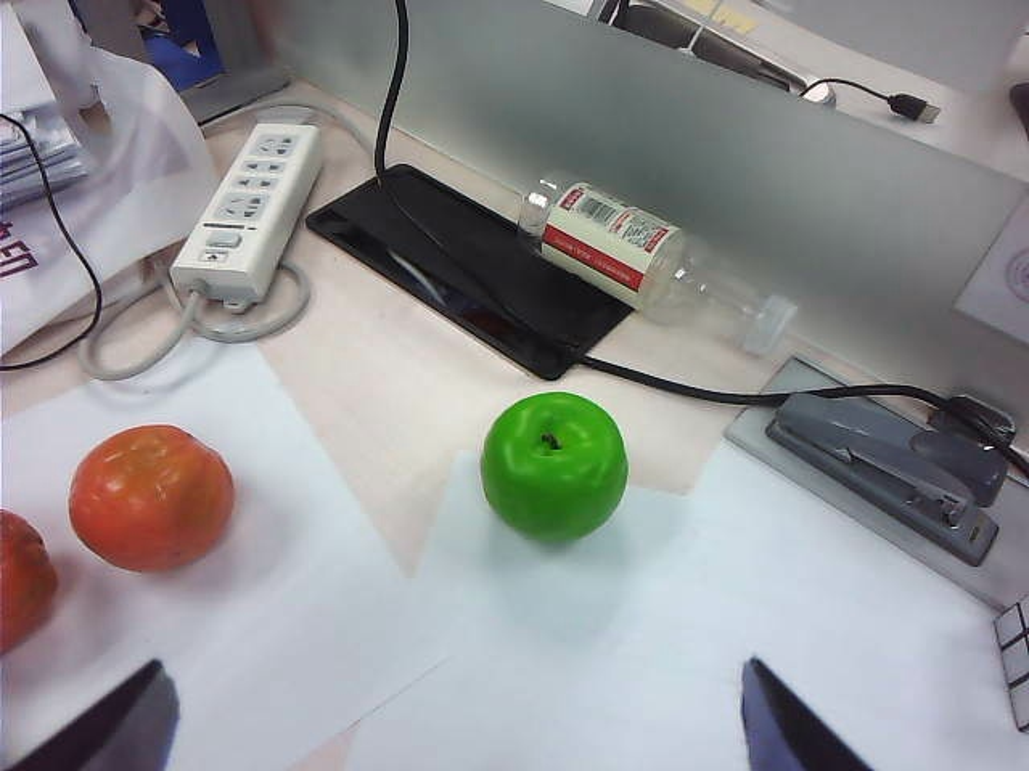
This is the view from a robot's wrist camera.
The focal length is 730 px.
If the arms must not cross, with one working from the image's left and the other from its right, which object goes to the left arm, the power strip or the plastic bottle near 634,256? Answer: The power strip
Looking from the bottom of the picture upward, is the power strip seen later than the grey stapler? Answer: Yes
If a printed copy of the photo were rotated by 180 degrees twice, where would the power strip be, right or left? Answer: Left
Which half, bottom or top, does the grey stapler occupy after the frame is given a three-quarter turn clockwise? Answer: Top
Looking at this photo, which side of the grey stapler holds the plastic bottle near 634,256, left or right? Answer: Left
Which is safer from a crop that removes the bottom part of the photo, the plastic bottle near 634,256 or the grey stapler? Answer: The plastic bottle
